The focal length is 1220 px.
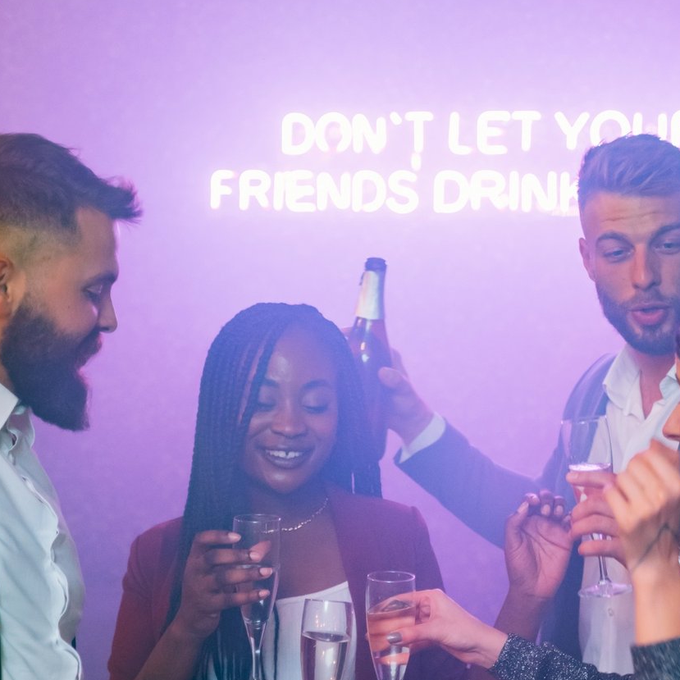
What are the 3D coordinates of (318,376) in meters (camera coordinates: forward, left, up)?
(2.13, 0.04, -0.06)

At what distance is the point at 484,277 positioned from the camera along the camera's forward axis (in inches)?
153

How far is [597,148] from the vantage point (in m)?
2.53

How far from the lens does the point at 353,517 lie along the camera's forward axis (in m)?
2.05

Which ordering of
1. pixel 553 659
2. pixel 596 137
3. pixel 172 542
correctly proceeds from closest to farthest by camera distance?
pixel 553 659
pixel 172 542
pixel 596 137

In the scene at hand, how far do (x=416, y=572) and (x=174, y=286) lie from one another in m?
2.21

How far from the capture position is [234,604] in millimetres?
1708

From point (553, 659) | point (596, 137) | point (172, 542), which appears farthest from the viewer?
point (596, 137)

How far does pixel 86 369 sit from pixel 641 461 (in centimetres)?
290

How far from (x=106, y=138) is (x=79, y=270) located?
2.57 meters

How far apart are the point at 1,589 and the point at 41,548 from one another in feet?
0.27

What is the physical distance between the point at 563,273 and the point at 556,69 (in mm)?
646

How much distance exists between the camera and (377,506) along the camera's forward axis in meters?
2.08

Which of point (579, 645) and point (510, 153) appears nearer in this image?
point (579, 645)

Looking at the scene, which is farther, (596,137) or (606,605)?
(596,137)

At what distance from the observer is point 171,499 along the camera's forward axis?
4091mm

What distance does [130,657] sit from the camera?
200 cm

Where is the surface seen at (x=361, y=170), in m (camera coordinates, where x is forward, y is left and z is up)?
(3.97, -0.07, 0.55)

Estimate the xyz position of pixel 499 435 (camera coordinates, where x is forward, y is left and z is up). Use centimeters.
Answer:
(388, -51, -30)

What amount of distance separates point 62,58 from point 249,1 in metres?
0.65

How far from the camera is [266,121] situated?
4.02 meters

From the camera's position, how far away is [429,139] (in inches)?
154

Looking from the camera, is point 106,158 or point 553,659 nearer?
point 553,659
